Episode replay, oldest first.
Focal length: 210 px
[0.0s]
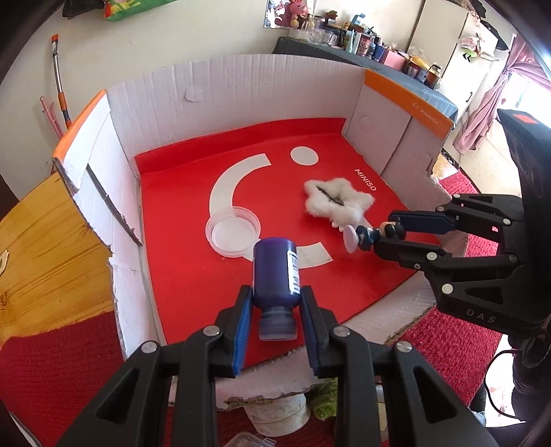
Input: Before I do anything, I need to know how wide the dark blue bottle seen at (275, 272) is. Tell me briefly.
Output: Best guess: 2.5 centimeters.
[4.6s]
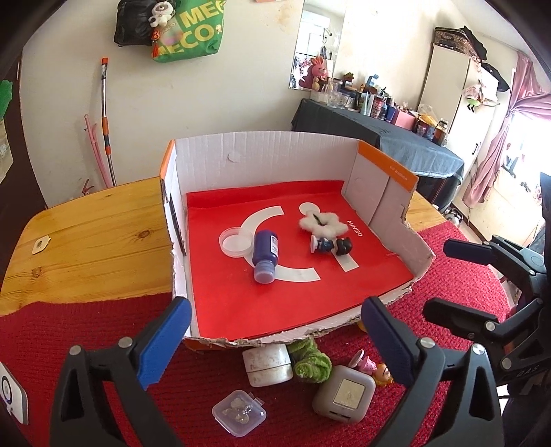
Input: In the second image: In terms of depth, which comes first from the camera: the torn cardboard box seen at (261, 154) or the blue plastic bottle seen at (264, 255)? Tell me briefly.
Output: The blue plastic bottle is closer to the camera.
